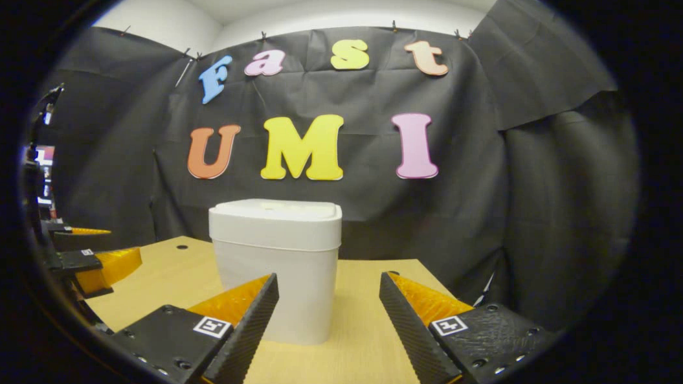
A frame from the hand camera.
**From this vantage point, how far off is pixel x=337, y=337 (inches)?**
I'd say 12.5 inches.

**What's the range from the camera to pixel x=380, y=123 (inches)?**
I'd say 31.4 inches.

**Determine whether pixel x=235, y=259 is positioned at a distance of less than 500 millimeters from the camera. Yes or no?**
Yes

